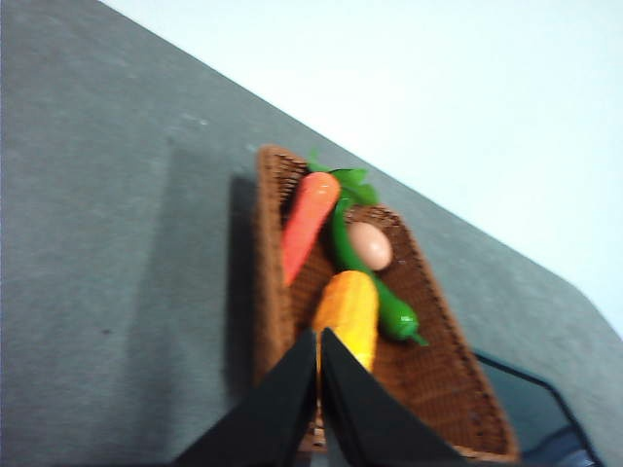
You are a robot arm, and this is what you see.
In this picture, how far from the camera is the pale egg located at [369, 245], in meters? Answer: 0.449
In this picture, how far from the camera is the corn located at [348, 312], in meters? Answer: 0.309
In this picture, how far from the camera is the green pepper located at [388, 306], in meters? Answer: 0.389
In this picture, how far from the camera is the red-orange carrot located at [307, 224], in meters? Answer: 0.385
In this picture, how far from the camera is the spot at [491, 88], in meters? Answer: 0.774
In this picture, how far from the camera is the spot at [270, 272], in meters? Answer: 0.281
Is the spot at [353, 365] nearer the camera than the spot at [469, 157], or is it the reverse? Answer: spot at [353, 365]
What is the depth value of the spot at [558, 257], in meters? Answer: 1.063
